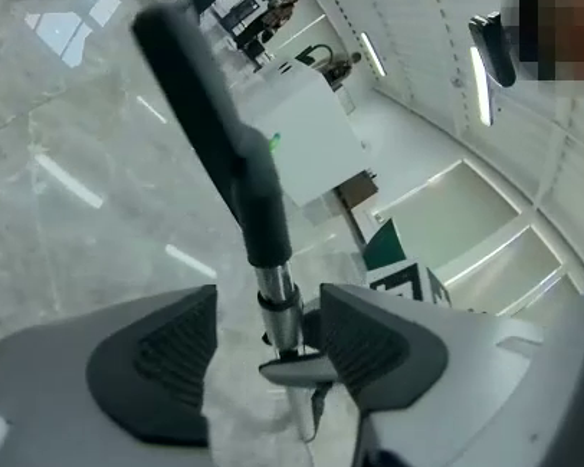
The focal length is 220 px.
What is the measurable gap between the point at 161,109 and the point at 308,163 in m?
0.857

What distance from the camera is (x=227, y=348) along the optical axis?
0.466 m

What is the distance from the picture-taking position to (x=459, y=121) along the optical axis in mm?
3121

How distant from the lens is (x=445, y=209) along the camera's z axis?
11.402 ft

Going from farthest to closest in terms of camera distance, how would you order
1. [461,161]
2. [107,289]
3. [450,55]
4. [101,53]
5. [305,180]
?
[461,161] > [450,55] > [305,180] > [101,53] > [107,289]

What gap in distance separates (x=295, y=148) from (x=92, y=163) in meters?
0.997

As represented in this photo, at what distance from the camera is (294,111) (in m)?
0.972

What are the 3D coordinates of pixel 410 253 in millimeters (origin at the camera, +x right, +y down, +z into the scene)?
(2008, 396, 3569)

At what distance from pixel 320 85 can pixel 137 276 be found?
1.053 metres

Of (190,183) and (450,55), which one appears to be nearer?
(190,183)

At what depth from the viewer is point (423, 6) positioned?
6.198 feet

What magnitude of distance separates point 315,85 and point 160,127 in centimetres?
74.2

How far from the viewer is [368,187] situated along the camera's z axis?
417.9 cm

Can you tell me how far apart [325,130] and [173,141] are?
0.804 meters

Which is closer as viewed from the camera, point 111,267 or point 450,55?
point 111,267

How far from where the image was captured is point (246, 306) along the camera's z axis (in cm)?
58.6

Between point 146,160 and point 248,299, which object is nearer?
point 146,160

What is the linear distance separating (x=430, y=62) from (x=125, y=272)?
16.008ft

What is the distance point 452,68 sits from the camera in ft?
8.100

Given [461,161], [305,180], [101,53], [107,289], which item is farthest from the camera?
[461,161]

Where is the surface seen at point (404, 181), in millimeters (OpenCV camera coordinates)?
(2288, -959, 4073)

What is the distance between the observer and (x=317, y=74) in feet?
2.910

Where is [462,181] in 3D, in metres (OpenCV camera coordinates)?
(3.150, -0.795, 3.424)
